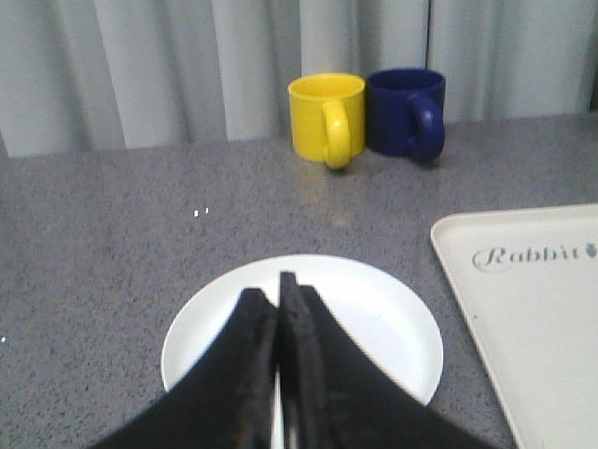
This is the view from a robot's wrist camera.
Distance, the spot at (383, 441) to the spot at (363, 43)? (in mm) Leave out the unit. 676
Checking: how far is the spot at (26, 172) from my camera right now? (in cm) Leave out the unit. 68.7
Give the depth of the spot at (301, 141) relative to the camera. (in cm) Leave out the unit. 65.2
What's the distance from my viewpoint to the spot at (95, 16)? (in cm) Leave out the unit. 65.3
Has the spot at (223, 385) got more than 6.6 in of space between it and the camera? No
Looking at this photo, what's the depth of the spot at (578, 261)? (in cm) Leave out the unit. 45.2
